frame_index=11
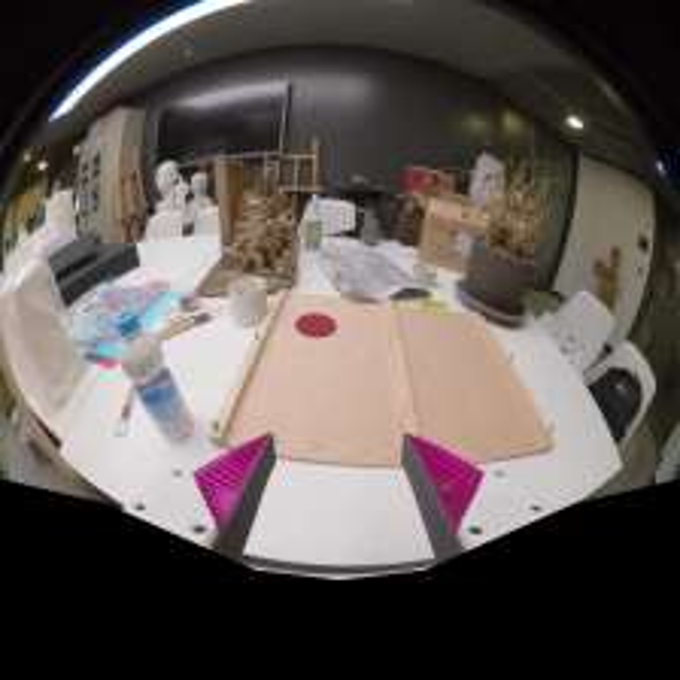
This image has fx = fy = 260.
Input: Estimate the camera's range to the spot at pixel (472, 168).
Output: 2089mm.
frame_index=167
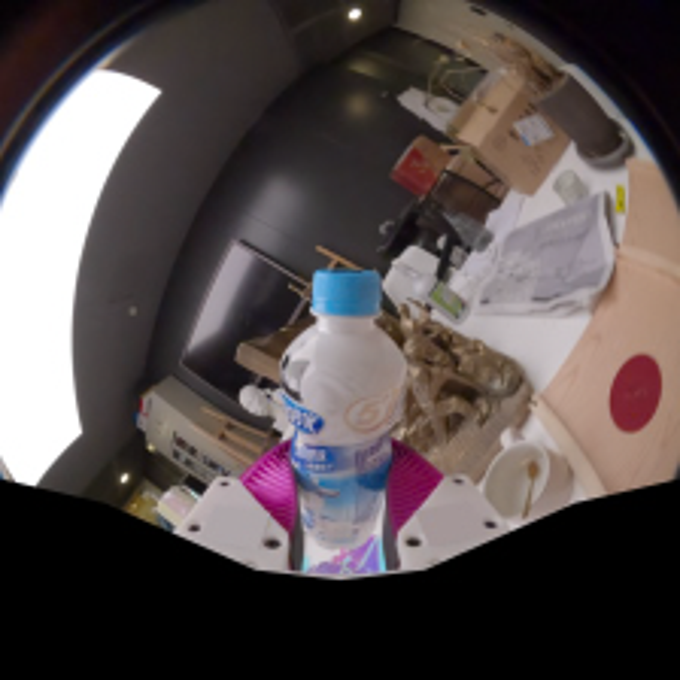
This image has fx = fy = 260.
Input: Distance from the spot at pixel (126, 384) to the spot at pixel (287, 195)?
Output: 2794mm.
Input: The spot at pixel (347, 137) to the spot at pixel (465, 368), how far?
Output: 2382mm.
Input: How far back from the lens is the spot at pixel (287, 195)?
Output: 2092mm.
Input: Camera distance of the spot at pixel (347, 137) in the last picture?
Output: 1897mm.
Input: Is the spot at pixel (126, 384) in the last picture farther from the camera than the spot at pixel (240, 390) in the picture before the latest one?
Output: Yes.
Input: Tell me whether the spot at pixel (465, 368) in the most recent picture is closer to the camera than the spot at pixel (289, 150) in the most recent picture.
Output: Yes.
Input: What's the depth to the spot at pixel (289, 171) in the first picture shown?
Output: 2135mm.
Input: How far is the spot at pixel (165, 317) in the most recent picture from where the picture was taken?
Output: 2510mm.
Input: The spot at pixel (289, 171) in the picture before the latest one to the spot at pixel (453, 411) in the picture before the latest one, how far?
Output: 2528mm.
